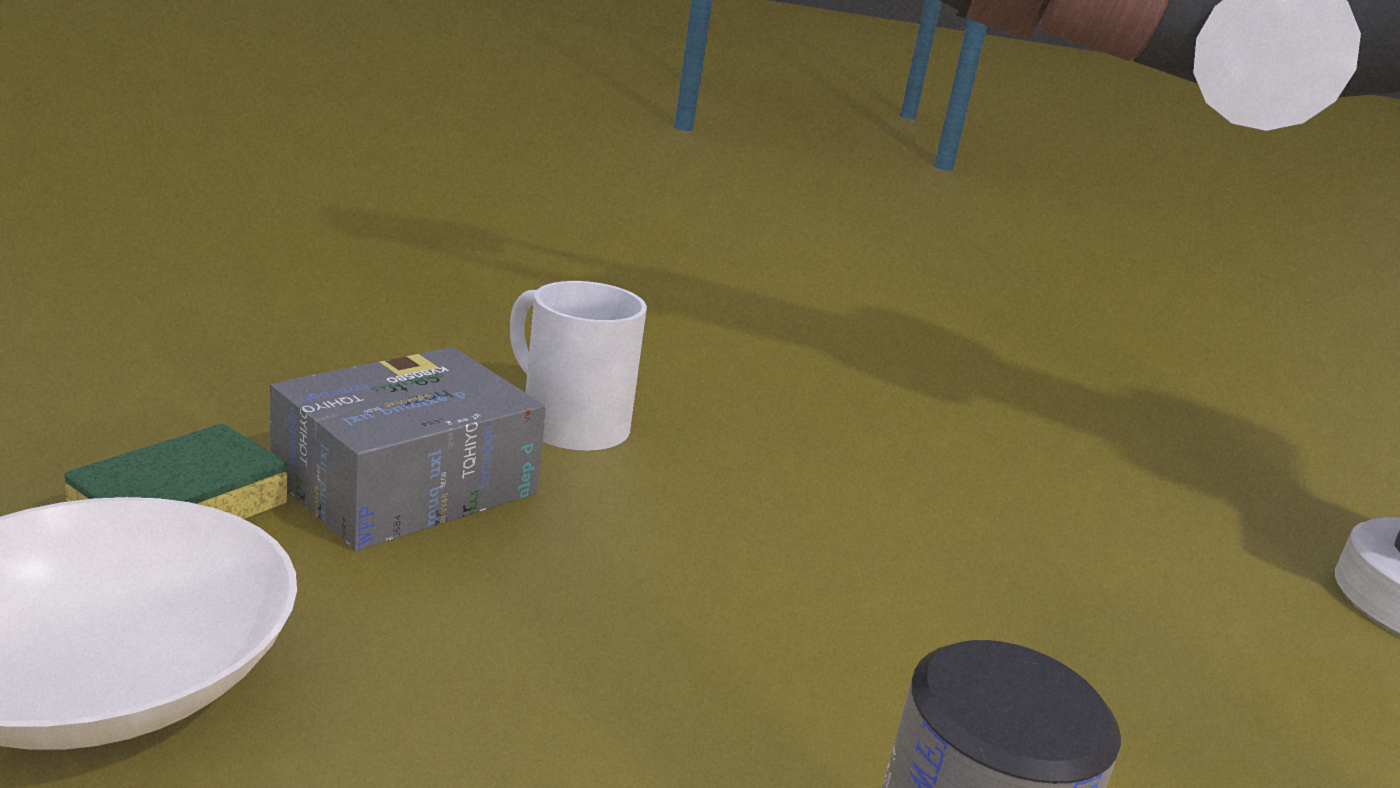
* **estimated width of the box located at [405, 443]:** 14 centimetres
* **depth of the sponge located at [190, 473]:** 60 centimetres
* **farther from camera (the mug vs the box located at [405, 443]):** the mug
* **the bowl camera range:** 52 centimetres
